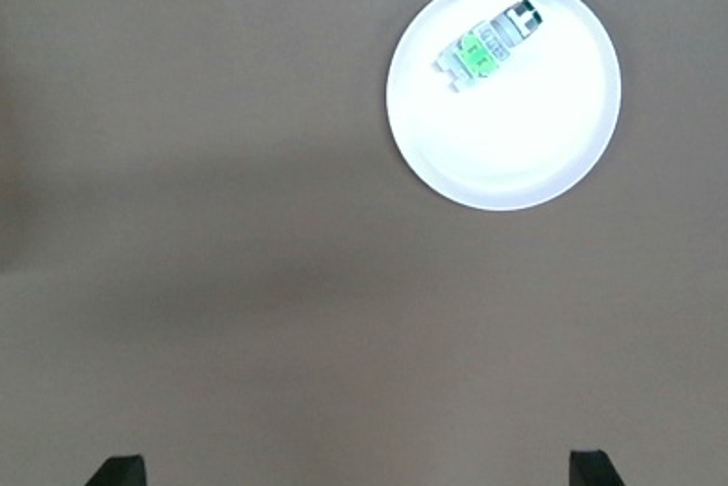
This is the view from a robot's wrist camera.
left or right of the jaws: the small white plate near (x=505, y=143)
right

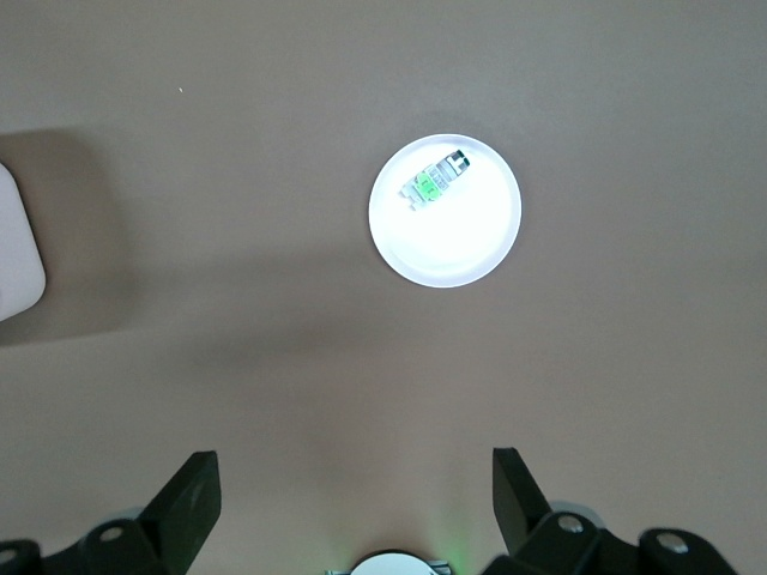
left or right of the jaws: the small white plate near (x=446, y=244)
right

